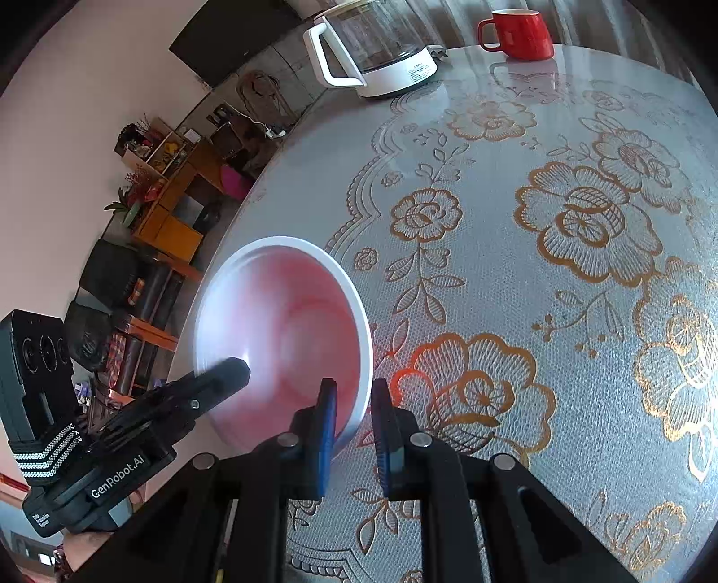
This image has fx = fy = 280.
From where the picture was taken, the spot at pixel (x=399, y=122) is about 27 centimeters away.
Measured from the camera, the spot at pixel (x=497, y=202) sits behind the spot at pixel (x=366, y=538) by 4 centimeters.
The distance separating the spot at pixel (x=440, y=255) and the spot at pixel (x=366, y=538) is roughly 18 centimeters.
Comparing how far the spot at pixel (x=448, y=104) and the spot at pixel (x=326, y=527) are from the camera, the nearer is the spot at pixel (x=326, y=527).
